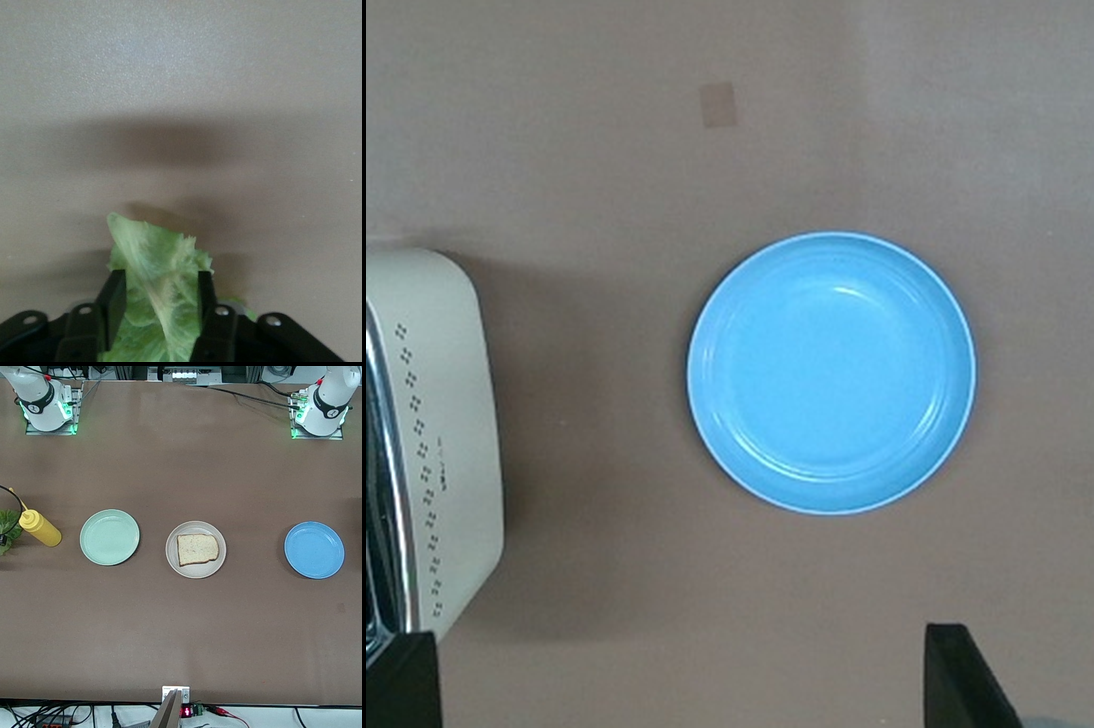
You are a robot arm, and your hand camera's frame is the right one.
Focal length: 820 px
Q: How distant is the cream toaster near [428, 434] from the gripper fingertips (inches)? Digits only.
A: 13.1
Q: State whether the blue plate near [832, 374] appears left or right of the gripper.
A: right
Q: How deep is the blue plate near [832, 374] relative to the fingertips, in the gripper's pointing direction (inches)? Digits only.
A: 16.6
